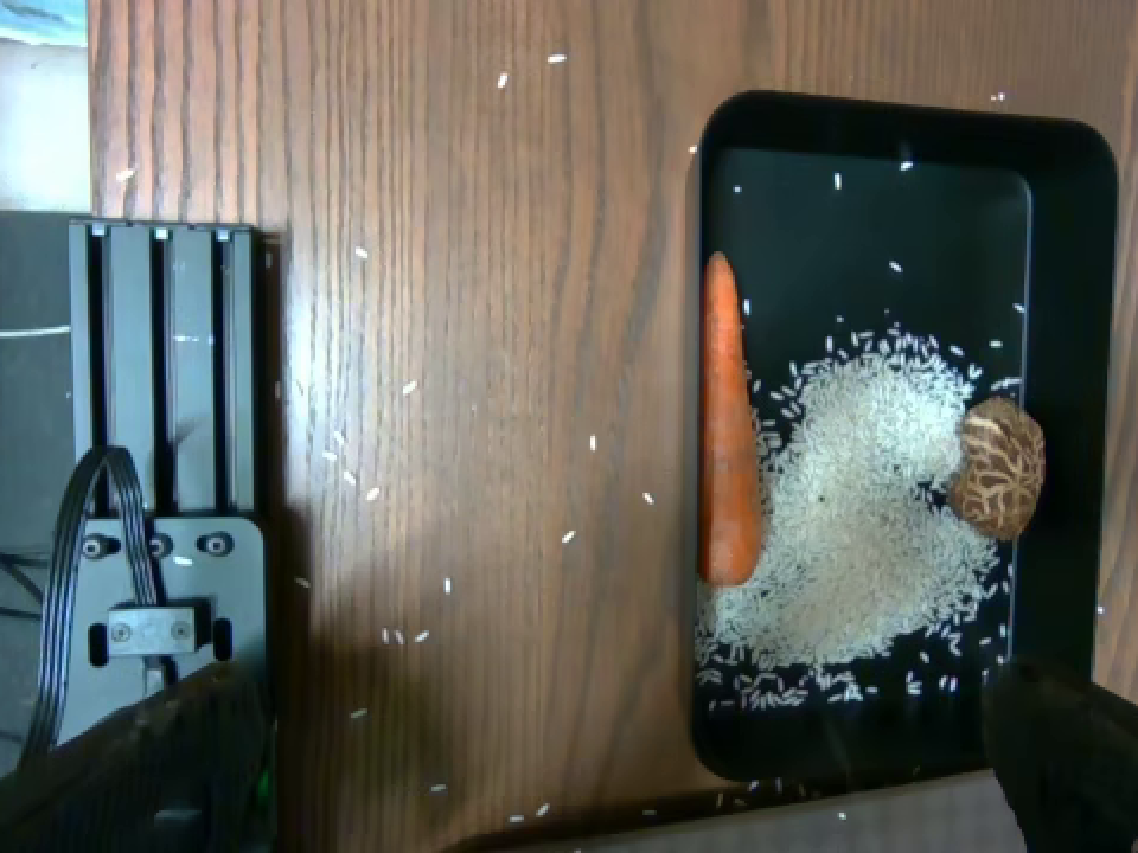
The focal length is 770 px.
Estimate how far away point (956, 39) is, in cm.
34.4
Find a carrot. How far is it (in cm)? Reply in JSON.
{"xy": [731, 475], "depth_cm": 30.9}
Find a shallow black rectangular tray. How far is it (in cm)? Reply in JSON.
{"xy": [975, 200], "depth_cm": 34.9}
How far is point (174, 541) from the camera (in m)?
0.266
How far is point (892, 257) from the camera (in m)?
0.342
